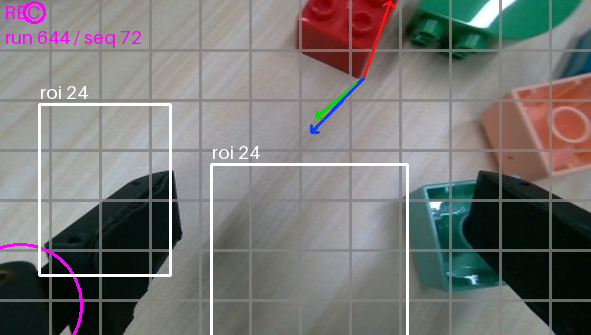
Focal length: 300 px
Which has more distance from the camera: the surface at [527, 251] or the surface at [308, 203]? The surface at [308, 203]
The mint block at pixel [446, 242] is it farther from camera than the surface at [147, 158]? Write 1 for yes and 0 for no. 0
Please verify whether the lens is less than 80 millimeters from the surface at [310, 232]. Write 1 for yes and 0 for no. 0
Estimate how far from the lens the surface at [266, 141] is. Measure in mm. Around 124 millimeters
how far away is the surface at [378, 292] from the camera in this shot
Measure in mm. Around 108 millimeters
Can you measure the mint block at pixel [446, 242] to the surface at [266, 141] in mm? Around 75 millimeters
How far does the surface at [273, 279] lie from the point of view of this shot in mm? Around 110 millimeters
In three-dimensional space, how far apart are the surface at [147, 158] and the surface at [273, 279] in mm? Around 70 millimeters
